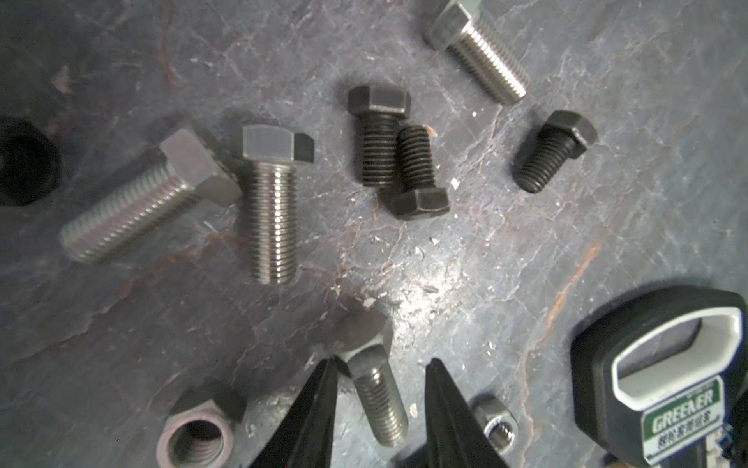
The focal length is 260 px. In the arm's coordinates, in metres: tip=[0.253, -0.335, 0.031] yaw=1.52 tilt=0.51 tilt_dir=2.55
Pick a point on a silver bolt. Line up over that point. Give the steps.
Silver bolt: pixel (378, 401)
Spot straight below the gripper: (374, 372)
Gap right in the picture: about 0.003 m
Gap up in the picture: about -0.012 m
Picture right, in the arm's axes = (cos(yaw), sin(yaw)) = (cos(1.52), sin(1.52)) = (0.051, 0.999)
Picture up, in the arm's axes = (-sin(yaw), cos(yaw)) = (-0.999, 0.051)
Move = gap right * picture right + gap up * picture up = 0.003 * (0.051, 0.999) + (-0.012) * (-0.999, 0.051) = (0.012, 0.002) m
Target = tip + move = (0.253, -0.335) + (0.012, 0.002) = (0.265, -0.333) m
Length of the move = sqrt(0.012^2 + 0.002^2) = 0.012 m
Lined up before the move (within 0.02 m)? 0.012 < 0.02, so yes
